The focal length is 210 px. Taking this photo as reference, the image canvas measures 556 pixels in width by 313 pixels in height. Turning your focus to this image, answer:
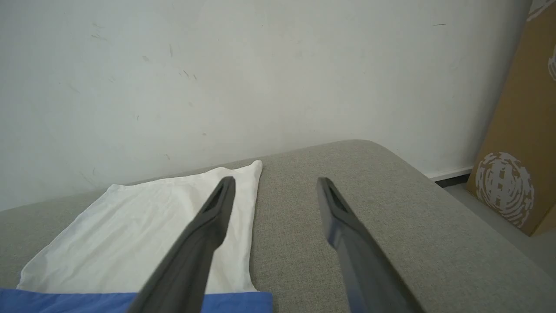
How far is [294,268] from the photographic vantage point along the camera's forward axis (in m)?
0.24

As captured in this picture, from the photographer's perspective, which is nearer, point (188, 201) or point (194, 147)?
point (188, 201)

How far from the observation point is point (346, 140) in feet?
1.85

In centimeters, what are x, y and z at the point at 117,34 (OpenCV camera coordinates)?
(-38.0, -32.6, 48.3)

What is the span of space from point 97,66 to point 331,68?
59.5 cm

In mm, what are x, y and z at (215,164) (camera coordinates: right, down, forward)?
(-200, -26, 667)

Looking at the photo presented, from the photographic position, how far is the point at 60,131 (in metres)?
0.57

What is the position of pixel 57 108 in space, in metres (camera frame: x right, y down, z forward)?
(-0.589, -0.172, 0.541)

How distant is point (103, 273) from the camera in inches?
10.62

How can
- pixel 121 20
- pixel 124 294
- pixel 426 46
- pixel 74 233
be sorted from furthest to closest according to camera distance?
pixel 426 46 > pixel 121 20 > pixel 74 233 > pixel 124 294

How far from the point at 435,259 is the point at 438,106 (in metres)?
0.62

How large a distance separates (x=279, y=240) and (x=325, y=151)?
28.8 centimetres

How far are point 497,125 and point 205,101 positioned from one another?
2.940 feet

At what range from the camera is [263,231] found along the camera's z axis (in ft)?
0.95

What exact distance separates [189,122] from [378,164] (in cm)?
50.1

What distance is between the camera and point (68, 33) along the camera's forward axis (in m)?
0.47

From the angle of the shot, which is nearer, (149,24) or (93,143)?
(149,24)

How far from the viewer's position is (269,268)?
241mm

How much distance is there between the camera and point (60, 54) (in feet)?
1.59

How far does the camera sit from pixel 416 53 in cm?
58.2

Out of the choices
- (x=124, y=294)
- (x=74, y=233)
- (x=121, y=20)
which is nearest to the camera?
(x=124, y=294)

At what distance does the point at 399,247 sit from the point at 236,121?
50.8cm

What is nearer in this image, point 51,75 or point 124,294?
point 124,294
